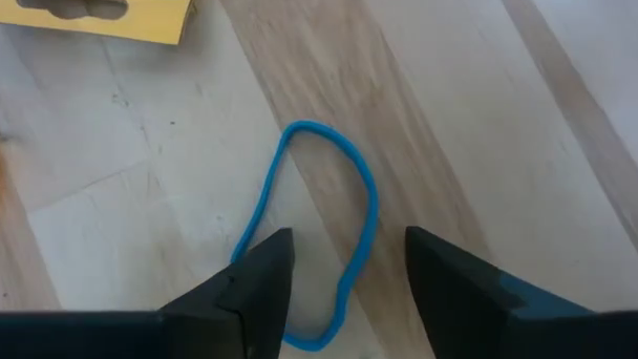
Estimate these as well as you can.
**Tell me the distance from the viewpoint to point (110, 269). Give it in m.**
Around 0.100 m.

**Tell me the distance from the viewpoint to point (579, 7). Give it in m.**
Around 0.110 m.

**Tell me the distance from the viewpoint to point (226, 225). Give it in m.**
Around 0.102 m.

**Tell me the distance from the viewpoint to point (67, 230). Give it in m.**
Around 0.101 m.

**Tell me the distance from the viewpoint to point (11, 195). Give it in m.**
Around 0.101 m.

